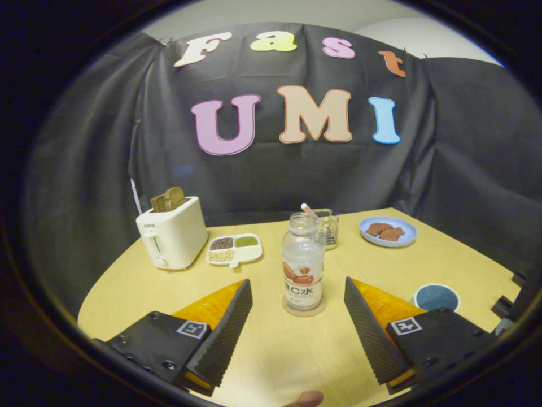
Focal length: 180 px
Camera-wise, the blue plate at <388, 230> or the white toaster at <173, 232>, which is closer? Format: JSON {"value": "white toaster"}
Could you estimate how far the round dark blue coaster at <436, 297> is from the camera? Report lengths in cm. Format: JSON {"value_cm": 15}
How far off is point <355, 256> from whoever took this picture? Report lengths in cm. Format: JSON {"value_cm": 43}
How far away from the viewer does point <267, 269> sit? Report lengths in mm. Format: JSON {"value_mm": 418}
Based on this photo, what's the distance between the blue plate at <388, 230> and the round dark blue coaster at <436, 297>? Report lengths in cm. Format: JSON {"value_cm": 38}
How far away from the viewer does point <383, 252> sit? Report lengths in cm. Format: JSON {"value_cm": 42}
